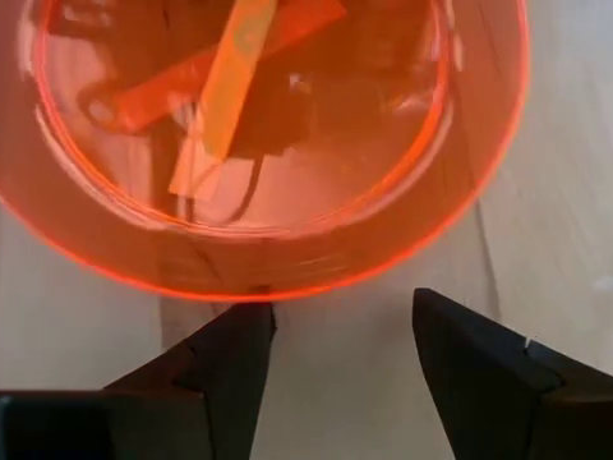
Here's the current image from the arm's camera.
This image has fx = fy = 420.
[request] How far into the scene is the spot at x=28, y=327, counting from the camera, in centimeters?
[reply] 10.3 centimeters, roughly.
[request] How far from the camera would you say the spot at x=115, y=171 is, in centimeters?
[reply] The camera is 11.3 centimeters from the spot at x=115, y=171.
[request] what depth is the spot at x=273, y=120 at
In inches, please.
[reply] About 4.6 inches from the camera.
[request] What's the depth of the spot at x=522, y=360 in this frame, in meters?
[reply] The camera is 0.067 meters from the spot at x=522, y=360.
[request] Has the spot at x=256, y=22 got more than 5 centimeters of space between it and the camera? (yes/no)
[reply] yes
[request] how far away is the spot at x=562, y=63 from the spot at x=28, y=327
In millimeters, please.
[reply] My estimate is 172 millimeters.
